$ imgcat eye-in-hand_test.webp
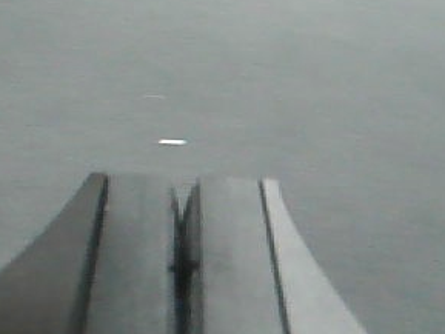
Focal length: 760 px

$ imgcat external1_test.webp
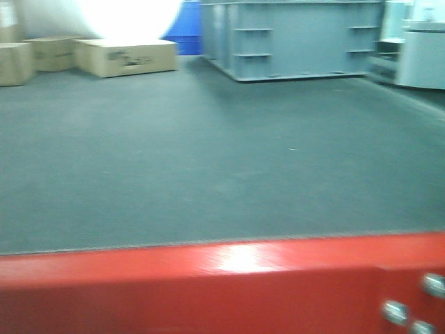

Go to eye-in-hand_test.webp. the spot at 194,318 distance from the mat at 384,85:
0.382 m
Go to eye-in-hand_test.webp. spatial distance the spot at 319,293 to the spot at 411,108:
0.356 m
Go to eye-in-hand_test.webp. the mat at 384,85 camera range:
0.454 m
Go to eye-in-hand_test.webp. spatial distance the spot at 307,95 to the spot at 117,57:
0.109 m
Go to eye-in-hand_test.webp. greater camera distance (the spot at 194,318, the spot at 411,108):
The spot at 411,108
